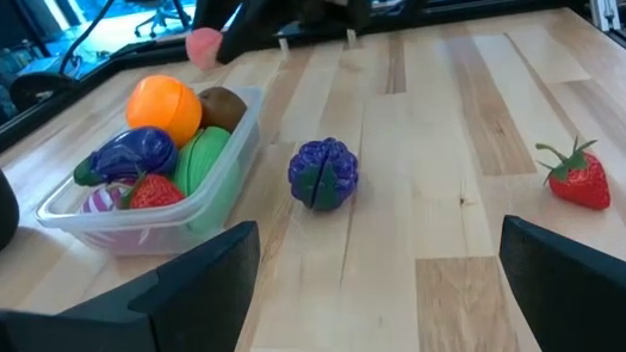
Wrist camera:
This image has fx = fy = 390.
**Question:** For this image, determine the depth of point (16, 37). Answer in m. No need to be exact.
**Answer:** about 3.60 metres

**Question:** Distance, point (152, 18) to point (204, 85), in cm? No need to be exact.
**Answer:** about 426 centimetres

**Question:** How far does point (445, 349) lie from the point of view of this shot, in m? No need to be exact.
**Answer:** about 0.18 metres

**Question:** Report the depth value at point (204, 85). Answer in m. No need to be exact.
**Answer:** about 0.55 metres

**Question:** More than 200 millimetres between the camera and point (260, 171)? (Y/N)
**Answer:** Y

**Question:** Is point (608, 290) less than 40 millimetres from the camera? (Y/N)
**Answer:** N

